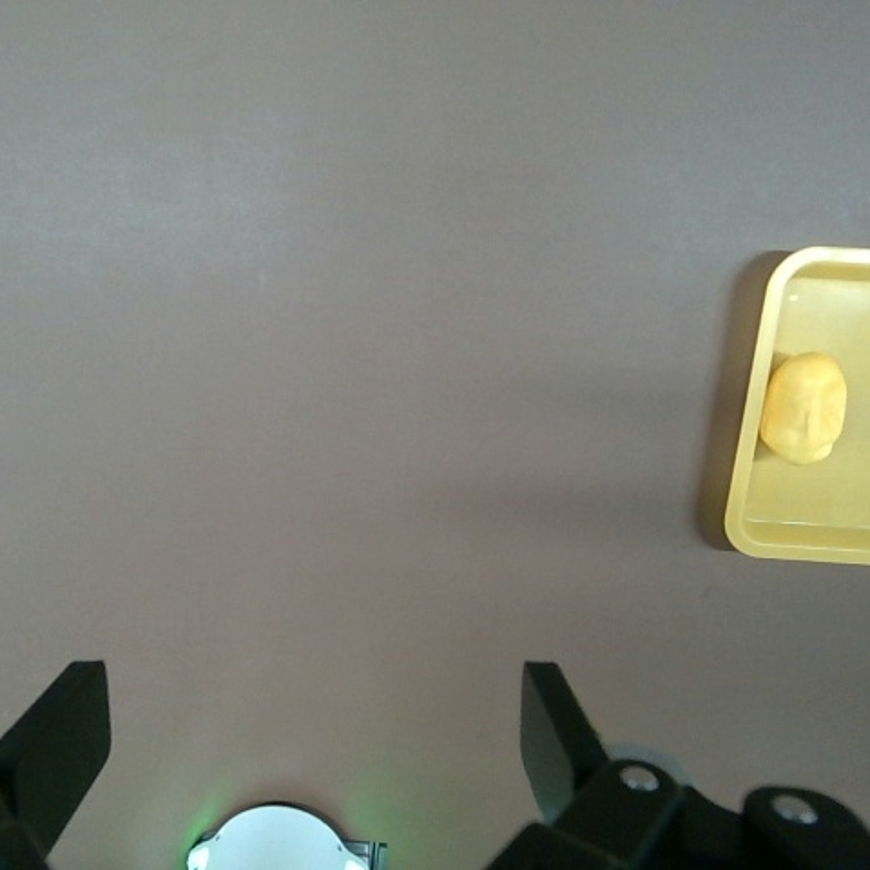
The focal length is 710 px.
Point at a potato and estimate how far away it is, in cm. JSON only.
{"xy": [803, 408], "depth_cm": 54.8}
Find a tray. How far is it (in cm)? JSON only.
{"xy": [845, 533], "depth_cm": 61.0}
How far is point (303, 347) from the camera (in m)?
0.611
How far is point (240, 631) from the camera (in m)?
0.669
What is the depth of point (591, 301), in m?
0.587
